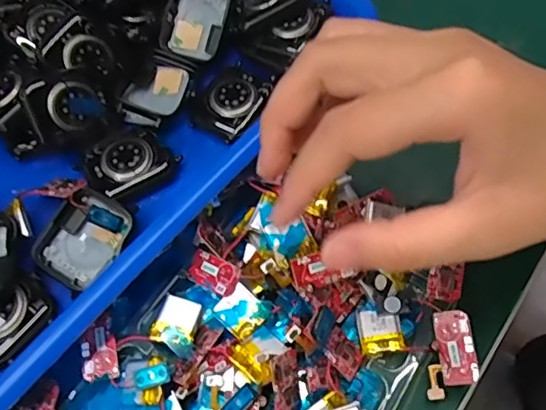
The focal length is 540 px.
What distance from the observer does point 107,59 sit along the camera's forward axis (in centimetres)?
28.4

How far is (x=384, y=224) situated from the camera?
186 mm

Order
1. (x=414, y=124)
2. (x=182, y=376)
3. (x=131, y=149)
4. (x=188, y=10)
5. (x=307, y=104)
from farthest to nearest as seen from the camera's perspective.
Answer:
(x=188, y=10)
(x=131, y=149)
(x=182, y=376)
(x=307, y=104)
(x=414, y=124)

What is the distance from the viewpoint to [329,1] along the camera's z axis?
30.2 centimetres

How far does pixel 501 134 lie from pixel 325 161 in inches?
2.16

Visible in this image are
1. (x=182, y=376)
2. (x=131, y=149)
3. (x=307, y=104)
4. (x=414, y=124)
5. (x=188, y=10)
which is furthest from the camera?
(x=188, y=10)

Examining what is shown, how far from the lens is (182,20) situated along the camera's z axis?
30.5 centimetres

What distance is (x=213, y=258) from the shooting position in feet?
0.80

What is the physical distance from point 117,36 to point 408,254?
19.8cm

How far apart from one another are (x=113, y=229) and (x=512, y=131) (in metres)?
0.17

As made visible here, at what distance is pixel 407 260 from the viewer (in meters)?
0.18

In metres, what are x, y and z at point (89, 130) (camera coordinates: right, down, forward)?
(-0.091, -0.037, 0.270)

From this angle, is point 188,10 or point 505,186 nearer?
point 505,186

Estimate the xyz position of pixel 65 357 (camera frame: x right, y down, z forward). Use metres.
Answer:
(-0.086, 0.063, 0.226)

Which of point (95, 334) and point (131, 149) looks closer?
point (95, 334)

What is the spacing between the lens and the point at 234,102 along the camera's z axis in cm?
27.8

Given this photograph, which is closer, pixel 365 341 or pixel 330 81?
pixel 330 81

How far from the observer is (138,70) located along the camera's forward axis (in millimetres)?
294

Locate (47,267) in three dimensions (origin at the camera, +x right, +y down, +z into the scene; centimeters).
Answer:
(-10.1, 2.8, 24.3)

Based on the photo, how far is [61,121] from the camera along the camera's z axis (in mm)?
261

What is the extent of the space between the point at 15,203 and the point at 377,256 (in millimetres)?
167

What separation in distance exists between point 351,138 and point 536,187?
0.06 meters

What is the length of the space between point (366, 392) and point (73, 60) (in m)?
0.21
